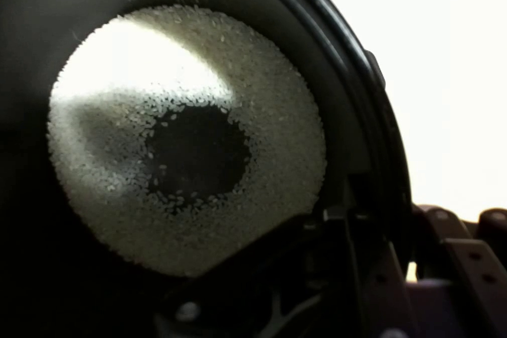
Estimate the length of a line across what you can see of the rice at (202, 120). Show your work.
Physical size: about 15.1 cm
Edges: (67, 197), (294, 68)
Size in the image = sqrt((294 - 67)^2 + (197 - 68)^2) = 261 px
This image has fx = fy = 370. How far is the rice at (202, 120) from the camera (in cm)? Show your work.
Distance = focal length * physical size / size in the image = 370 * 15.1 / 261 = 21.4 cm
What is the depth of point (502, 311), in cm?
7.6
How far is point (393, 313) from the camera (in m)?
0.075
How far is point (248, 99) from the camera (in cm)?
20.3
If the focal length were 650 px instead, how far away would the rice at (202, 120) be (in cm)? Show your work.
Distance = focal length * physical size / size in the image = 650 * 15.1 / 261 = 37.6 cm
